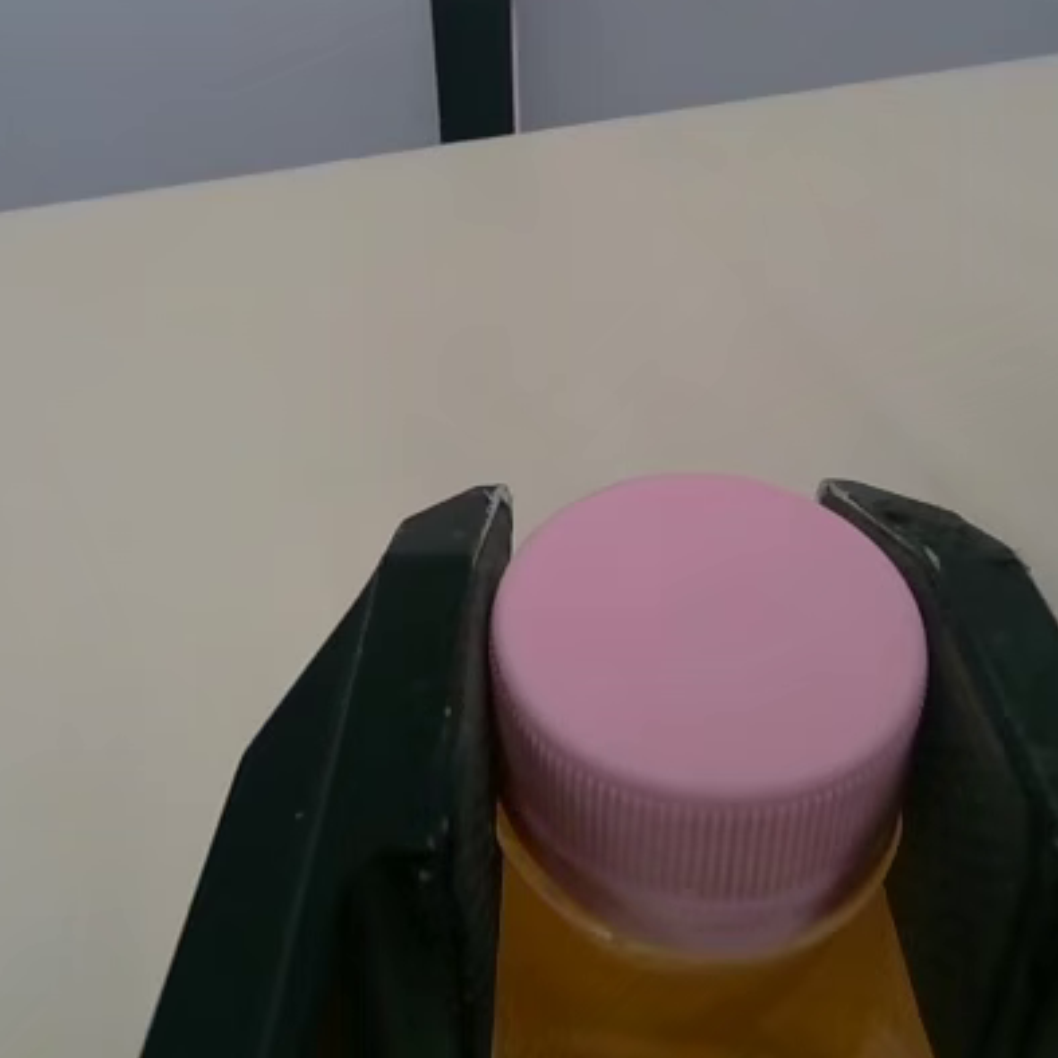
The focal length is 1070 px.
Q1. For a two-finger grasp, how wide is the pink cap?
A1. around 2.8cm

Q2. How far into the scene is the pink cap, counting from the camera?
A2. around 7.0cm

